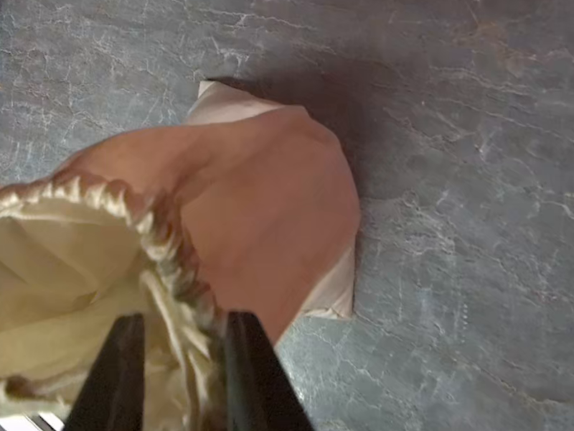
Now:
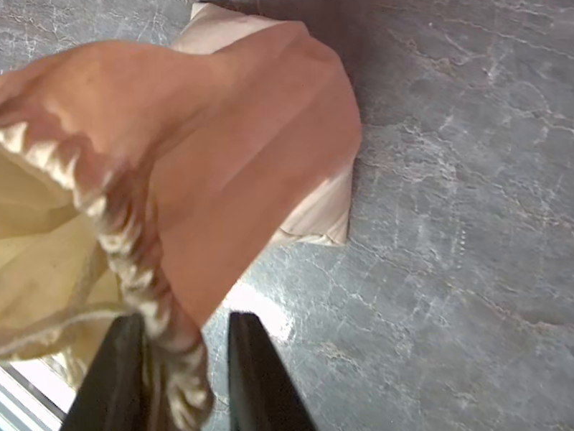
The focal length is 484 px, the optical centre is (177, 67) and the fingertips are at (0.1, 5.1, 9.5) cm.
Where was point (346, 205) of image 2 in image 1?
[351, 278]
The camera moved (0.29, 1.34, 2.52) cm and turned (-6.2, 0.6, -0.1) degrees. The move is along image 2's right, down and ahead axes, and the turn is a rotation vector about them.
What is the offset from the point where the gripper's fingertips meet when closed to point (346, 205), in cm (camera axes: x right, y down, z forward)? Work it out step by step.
In image 1: (351, 278)
Lens distortion: small, but non-square pixels can throw off triangulation
Depth ≈ 33.5 cm
Right of the camera ≈ 11.7 cm
Down from the camera ≈ 8.9 cm
From the fingertips = (right, down, depth) - fingertips = (11.7, 8.9, 33.5) - (0.1, 5.1, 9.5) = (11.6, 3.8, 24.0) cm
Between the fingers? no
